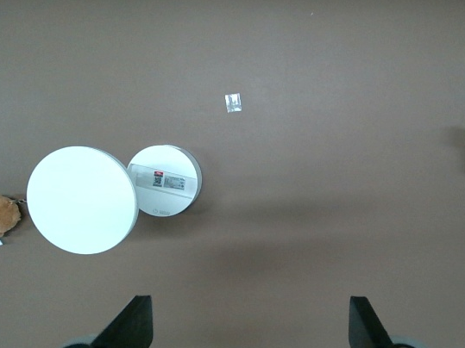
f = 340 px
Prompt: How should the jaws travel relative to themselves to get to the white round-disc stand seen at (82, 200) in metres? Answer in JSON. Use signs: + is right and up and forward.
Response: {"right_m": -0.191, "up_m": 0.022, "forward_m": 0.190}

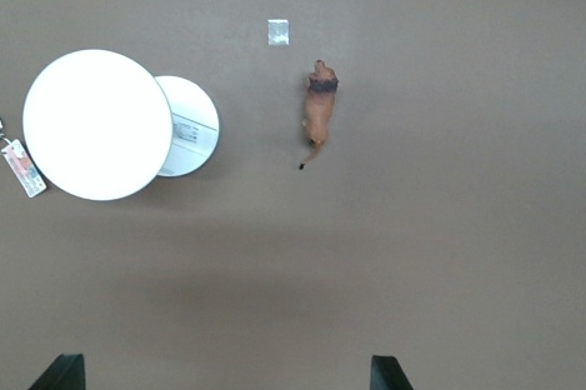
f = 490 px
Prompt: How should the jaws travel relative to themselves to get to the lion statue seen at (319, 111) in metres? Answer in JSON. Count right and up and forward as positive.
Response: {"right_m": 0.076, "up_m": 0.110, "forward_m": 0.394}

